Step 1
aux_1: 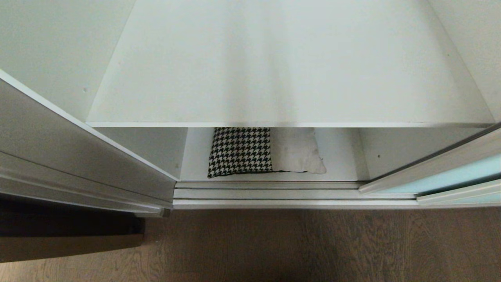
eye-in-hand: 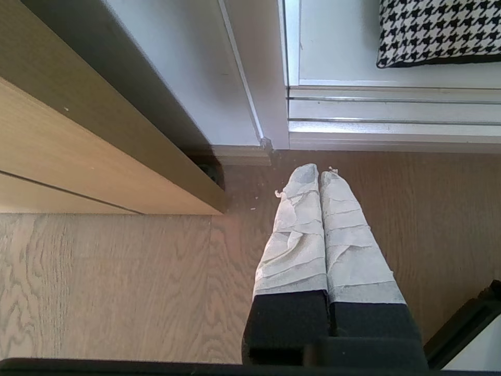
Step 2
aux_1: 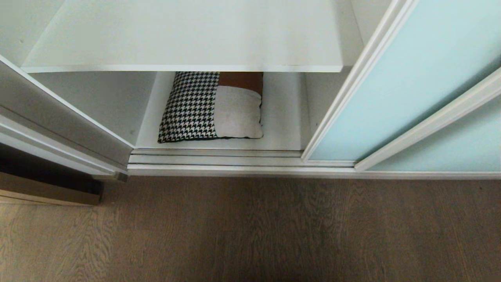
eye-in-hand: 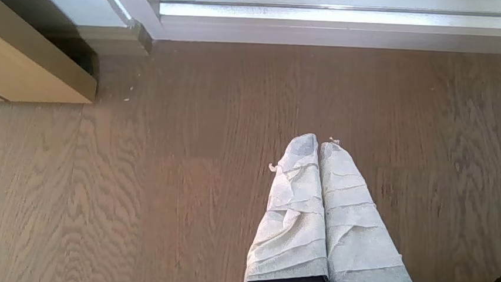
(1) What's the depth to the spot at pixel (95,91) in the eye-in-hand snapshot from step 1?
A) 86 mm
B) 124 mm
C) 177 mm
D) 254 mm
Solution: D) 254 mm
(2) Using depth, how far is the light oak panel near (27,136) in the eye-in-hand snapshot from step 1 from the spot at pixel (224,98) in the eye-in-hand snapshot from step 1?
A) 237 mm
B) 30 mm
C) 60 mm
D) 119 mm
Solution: A) 237 mm
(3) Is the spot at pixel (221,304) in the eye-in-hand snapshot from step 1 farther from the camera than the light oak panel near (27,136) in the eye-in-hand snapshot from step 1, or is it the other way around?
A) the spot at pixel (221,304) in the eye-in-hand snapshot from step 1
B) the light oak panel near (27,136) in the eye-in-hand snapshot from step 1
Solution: A) the spot at pixel (221,304) in the eye-in-hand snapshot from step 1
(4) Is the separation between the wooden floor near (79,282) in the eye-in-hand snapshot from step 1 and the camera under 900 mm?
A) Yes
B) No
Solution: A) Yes
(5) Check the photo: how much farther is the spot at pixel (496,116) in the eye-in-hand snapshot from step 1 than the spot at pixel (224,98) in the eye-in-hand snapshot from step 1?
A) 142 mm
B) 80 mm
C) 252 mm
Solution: A) 142 mm
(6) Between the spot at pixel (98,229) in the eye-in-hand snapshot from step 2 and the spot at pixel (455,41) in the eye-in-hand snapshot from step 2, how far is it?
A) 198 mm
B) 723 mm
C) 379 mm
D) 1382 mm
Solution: B) 723 mm
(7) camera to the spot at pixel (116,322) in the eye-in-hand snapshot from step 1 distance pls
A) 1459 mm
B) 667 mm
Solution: B) 667 mm
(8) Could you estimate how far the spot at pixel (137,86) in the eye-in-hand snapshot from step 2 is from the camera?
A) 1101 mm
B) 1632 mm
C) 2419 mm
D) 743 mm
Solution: D) 743 mm
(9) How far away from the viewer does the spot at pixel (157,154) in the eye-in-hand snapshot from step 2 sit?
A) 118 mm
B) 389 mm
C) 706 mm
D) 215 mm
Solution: C) 706 mm
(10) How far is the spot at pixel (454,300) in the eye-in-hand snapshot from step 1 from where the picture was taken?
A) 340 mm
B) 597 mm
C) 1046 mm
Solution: B) 597 mm
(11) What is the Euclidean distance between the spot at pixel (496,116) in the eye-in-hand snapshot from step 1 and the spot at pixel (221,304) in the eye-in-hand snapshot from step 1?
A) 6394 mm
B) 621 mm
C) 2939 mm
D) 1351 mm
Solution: B) 621 mm
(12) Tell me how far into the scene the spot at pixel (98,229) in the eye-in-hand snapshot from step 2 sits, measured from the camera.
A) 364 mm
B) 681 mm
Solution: B) 681 mm
